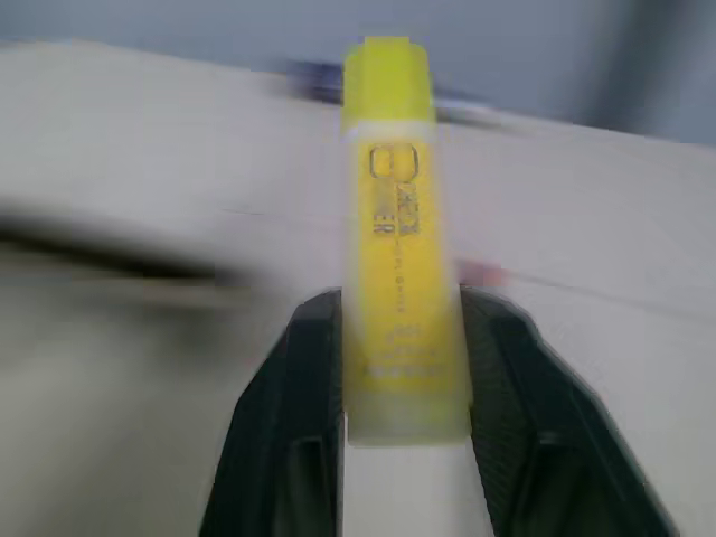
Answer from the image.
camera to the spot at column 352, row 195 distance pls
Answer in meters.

around 0.099 metres

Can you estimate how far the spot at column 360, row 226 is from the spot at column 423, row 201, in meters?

around 0.015 metres

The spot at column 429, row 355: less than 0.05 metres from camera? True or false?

false

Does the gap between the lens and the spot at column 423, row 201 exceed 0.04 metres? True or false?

true

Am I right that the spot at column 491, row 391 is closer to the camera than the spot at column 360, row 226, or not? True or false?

true

